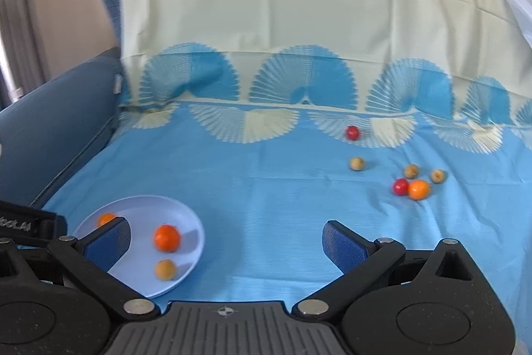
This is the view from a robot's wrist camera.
The orange fruit near (167, 239) has a width of 3.6 cm.
The small fruit near (419, 189) is at a depth of 41.8 cm.
Between the orange fruit near (167, 239) and the blue bedsheet near (264, 200), the lens is nearest to the orange fruit.
